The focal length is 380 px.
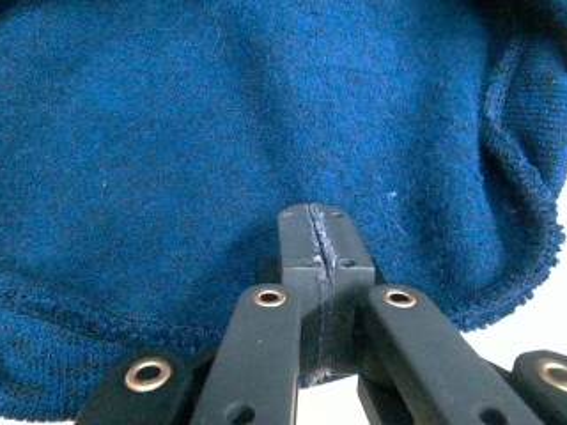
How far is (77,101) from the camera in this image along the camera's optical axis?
114 mm

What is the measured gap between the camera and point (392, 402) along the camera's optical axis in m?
0.07

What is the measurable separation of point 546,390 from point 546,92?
0.12 metres

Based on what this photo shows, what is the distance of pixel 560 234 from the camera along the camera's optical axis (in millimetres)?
127

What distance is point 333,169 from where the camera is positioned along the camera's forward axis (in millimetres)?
126

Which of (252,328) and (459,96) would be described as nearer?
(252,328)

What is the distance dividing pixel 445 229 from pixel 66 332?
11.4cm

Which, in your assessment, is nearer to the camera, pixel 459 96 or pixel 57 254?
pixel 57 254

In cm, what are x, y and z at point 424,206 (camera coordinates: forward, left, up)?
(13.0, -4.7, 0.2)

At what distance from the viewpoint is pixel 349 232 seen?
3.65 inches

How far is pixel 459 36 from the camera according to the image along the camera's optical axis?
154 millimetres

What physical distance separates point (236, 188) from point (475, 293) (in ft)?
0.27

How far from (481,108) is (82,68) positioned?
140 mm

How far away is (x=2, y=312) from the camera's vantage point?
9.5 centimetres

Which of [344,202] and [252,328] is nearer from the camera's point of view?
[252,328]

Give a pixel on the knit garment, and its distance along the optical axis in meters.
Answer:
[194, 151], 0.122 meters

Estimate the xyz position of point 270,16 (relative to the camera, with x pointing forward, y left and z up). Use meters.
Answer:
(0.125, 0.004, 0.064)

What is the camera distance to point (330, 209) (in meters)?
0.11
